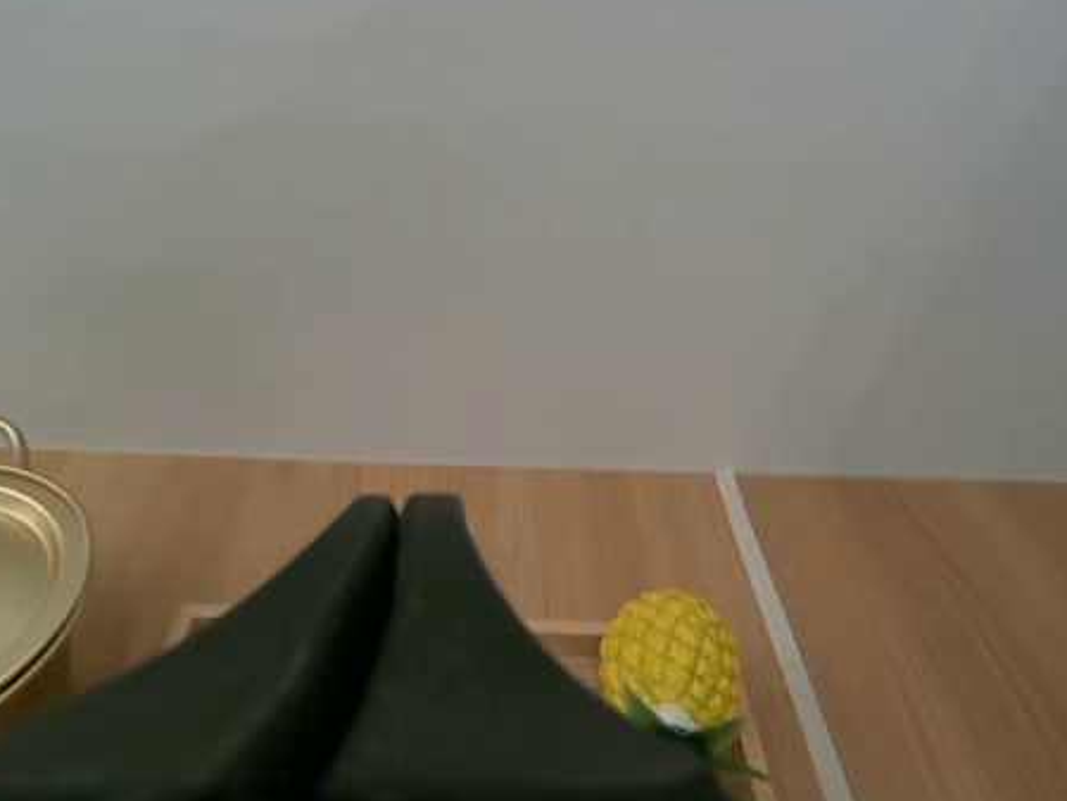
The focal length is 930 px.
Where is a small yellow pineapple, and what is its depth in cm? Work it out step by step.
Location: (671, 657)
Opposite edges: (602, 659), (737, 659)
Size in the image = 737 - 602 = 135 px
Actual size ≈ 5.6 cm
Depth = focal length · actual size / size in the image = 930 · 5.6 / 135 = 38.6 cm
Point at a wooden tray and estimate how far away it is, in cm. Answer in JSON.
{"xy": [581, 645], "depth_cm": 43.2}
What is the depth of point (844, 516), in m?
0.55
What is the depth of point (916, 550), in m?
0.53
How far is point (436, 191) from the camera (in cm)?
50.3
